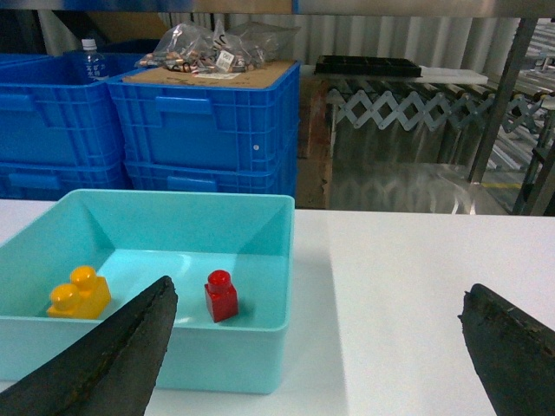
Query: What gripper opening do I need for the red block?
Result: 3.4 cm
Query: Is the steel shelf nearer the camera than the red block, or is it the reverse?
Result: the red block
